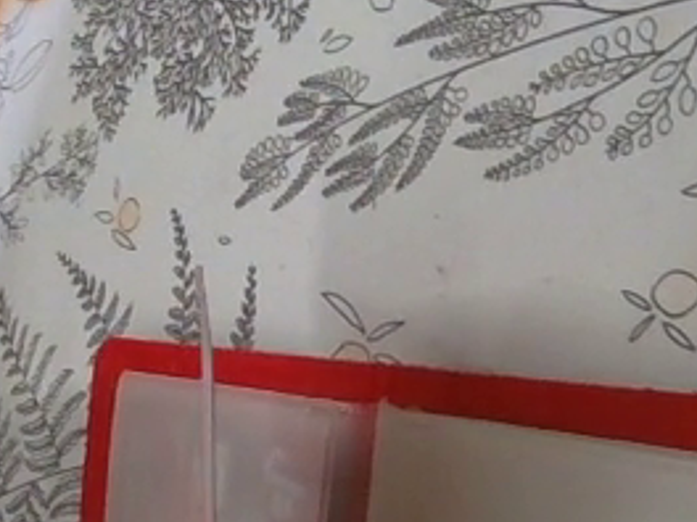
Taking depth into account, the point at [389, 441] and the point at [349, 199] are 4.4 cm apart.
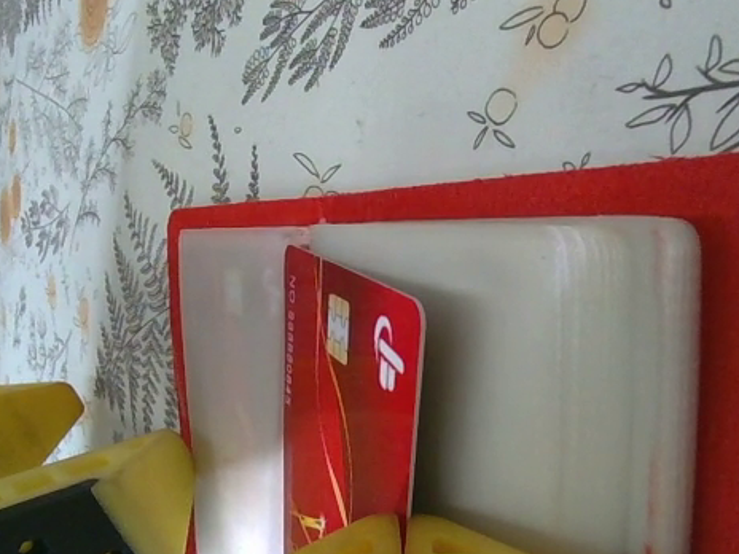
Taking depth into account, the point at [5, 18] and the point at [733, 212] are 47.0 cm apart.
